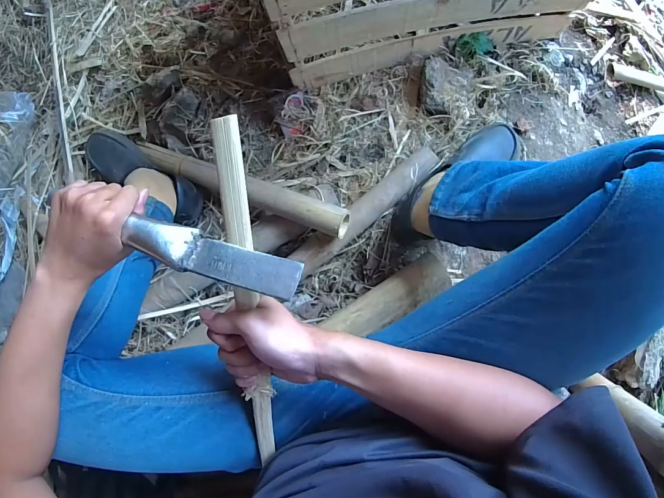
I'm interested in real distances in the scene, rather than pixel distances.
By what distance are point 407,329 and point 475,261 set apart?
0.898ft

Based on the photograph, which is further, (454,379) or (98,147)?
(98,147)

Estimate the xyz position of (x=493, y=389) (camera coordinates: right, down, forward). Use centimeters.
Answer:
(14.2, 12.0, 28.6)

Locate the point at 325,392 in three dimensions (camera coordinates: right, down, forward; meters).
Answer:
(-0.004, 0.164, 0.408)

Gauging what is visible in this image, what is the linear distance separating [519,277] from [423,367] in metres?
0.122

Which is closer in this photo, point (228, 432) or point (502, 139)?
point (228, 432)

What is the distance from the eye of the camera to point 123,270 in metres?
0.460

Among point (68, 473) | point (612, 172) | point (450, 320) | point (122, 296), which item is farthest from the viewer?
point (68, 473)

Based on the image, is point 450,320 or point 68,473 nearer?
point 450,320

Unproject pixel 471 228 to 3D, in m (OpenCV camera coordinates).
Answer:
(0.179, -0.024, 0.456)

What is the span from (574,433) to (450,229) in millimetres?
325

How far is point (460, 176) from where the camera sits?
490 mm

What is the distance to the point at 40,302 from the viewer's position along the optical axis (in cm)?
25.8

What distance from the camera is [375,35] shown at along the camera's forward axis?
0.505m

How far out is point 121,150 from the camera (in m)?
0.592

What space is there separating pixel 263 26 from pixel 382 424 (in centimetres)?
69.5

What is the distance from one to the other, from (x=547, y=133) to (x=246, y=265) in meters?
0.657

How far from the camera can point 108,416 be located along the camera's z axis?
0.317 m

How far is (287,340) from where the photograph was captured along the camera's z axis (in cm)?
30.5

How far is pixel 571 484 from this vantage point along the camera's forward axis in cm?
16.2

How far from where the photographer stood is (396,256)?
635 mm

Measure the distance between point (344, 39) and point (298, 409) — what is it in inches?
19.94

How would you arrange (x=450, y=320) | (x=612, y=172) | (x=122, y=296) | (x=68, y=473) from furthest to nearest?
(x=68, y=473) → (x=122, y=296) → (x=450, y=320) → (x=612, y=172)
